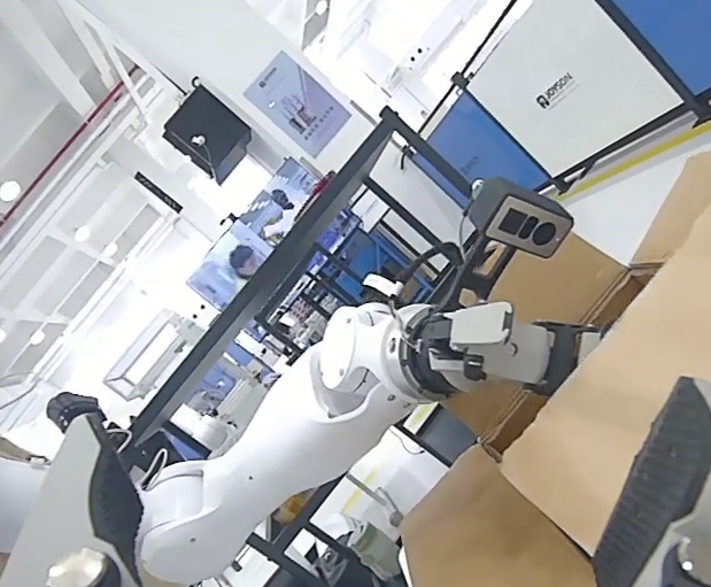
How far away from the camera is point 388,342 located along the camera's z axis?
422 millimetres

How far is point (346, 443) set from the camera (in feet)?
1.609

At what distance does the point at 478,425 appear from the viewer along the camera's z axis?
553mm

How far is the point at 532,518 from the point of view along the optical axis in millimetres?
372

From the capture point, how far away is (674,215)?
49.5cm

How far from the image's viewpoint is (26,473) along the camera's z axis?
1.801 ft

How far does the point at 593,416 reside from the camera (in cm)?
31.9

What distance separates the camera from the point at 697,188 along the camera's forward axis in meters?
0.486

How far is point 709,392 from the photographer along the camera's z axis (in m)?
0.085

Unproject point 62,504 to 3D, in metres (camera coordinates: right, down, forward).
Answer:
(-0.049, 0.036, 0.092)

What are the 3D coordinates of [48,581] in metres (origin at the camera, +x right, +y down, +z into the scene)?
(-0.043, 0.041, 0.076)
